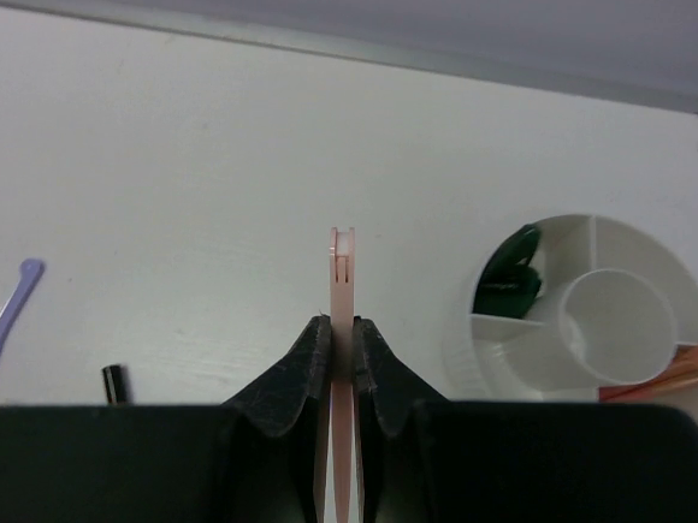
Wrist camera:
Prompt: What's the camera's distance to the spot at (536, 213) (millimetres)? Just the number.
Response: 398

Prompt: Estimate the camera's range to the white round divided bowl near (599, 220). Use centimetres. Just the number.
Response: 29.7

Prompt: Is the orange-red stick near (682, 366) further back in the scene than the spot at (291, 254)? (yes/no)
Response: no

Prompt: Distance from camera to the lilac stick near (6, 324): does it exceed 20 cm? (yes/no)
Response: yes

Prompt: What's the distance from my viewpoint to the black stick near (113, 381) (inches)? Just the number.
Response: 13.5

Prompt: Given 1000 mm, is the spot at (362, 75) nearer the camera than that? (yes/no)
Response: yes

